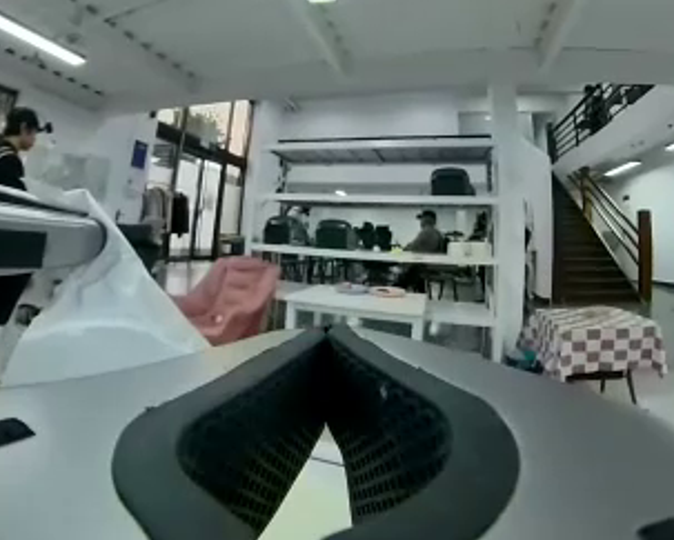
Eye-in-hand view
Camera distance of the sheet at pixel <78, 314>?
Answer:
around 0.15 metres
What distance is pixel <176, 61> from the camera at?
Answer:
around 2.84 metres
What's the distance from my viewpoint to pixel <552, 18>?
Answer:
around 1.78 metres
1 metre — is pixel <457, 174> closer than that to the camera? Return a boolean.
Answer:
false
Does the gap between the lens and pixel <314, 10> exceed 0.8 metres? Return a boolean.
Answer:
true
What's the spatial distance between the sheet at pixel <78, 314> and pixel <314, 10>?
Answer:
around 2.58 metres
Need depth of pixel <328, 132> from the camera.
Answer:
around 4.92 metres
